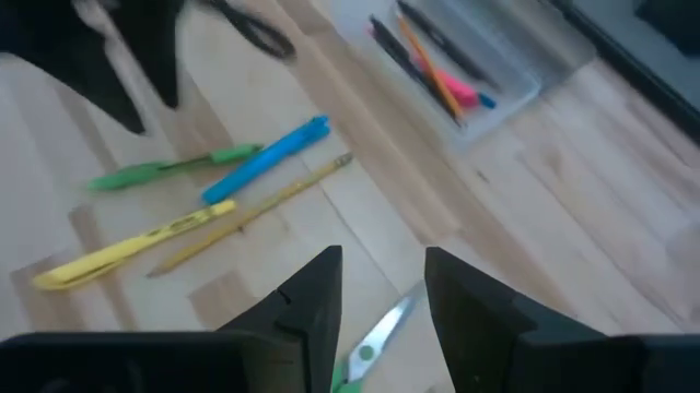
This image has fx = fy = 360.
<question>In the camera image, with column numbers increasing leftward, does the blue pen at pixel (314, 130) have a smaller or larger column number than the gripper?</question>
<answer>larger</answer>
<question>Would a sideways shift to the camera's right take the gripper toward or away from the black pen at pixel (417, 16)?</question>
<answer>toward</answer>
